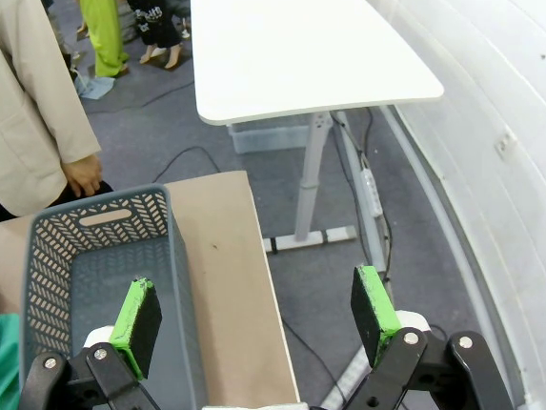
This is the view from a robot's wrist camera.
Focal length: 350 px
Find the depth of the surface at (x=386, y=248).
Around 1.49 m.
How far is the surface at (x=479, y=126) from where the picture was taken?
Maybe 1.22 m.
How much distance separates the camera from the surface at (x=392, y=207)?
The surface at (x=392, y=207) sits about 1.62 m away.
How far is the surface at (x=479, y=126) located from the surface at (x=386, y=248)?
The distance is about 0.67 m.
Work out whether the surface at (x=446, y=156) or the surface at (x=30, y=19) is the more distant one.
The surface at (x=446, y=156) is more distant.
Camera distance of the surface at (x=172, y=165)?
Close to 1.77 m.
